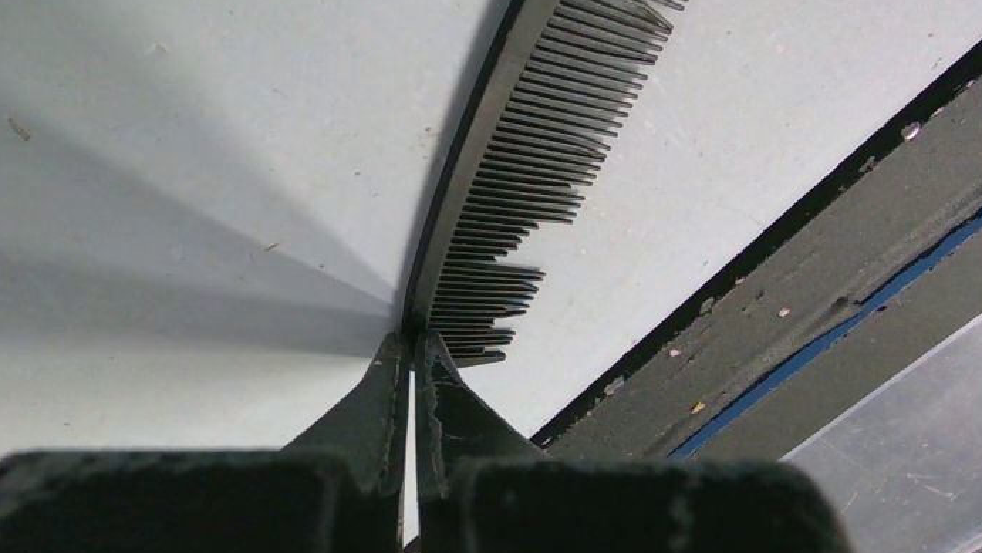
Q: sideways offset the black comb near (586, 30) vs gripper
Measure in centimeters. Answer in a sentence.
A: The lateral move that lines the hand up with the black comb near (586, 30) is 3.2 cm right.
Q: How much more must the gripper move forward for its fingers to be level with the black comb near (586, 30) (centimeters)? Answer in a sentence.
A: Measured along the approach axis, the fingertips are short of the black comb near (586, 30) by 2.5 cm.
